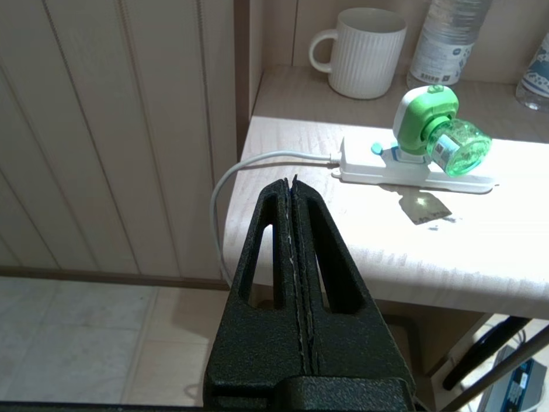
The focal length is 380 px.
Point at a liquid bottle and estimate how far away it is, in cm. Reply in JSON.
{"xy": [458, 9], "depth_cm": 47.3}
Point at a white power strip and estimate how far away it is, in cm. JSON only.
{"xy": [375, 164], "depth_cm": 41.3}
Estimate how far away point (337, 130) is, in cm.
50.2
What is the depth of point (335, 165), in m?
0.451
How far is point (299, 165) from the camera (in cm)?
44.7
